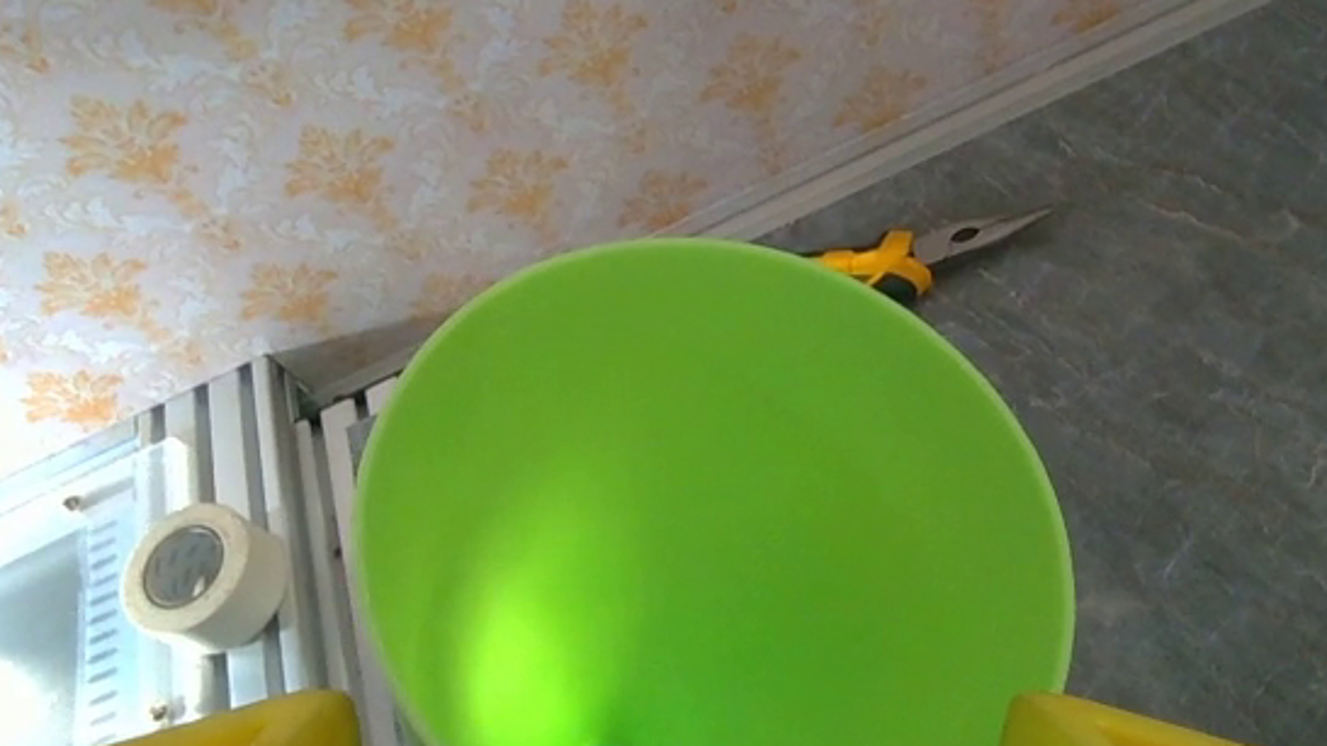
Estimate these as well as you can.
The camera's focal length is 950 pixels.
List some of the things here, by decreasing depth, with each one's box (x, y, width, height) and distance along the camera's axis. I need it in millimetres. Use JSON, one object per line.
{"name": "white tape roll", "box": [122, 503, 167, 151], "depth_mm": 453}
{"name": "yellow pliers", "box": [812, 207, 240, 99], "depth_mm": 448}

